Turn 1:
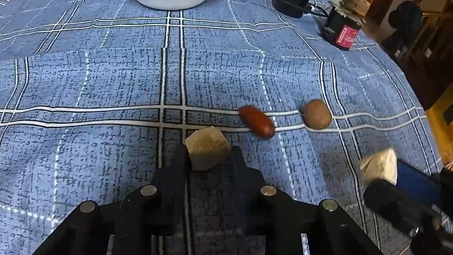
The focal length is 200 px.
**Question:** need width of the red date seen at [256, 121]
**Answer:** Approximately 1.5 centimetres.

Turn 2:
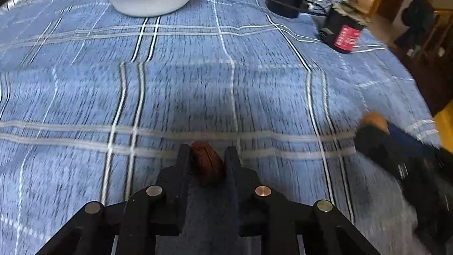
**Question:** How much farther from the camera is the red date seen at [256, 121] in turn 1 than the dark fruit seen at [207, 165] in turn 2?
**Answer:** 2.8 centimetres.

